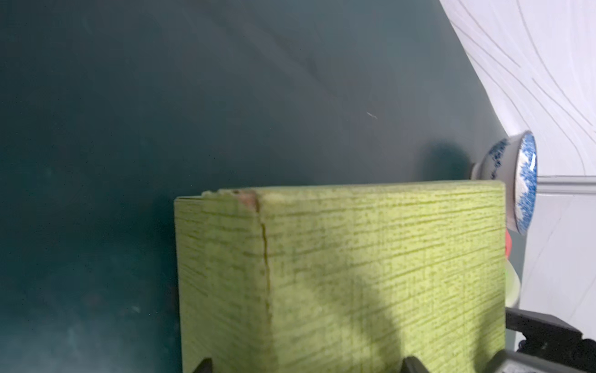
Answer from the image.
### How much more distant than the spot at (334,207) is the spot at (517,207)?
The spot at (517,207) is farther by 28.2 cm.

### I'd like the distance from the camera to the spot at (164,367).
Roughly 13.2 cm.

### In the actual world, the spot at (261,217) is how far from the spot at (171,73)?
Roughly 9.8 cm in a straight line.

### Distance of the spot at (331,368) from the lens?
Its depth is about 7.2 cm.

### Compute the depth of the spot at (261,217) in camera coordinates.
The spot at (261,217) sits about 6.3 cm away.

